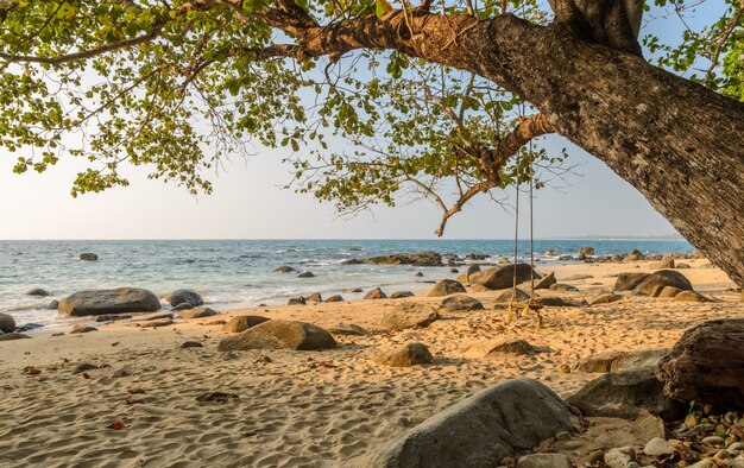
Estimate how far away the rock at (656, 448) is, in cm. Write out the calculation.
Opposite edges: (645, 444), (673, 450)
True span ≈ 21.5 cm
Span in the image = √((673 - 645)² + (450 - 444)²) = 29 px
Focal length ≈ 460 px
Distance from the camera = focal length × true span / span in the image = 460 × 21.5 / 29 = 341.0 cm
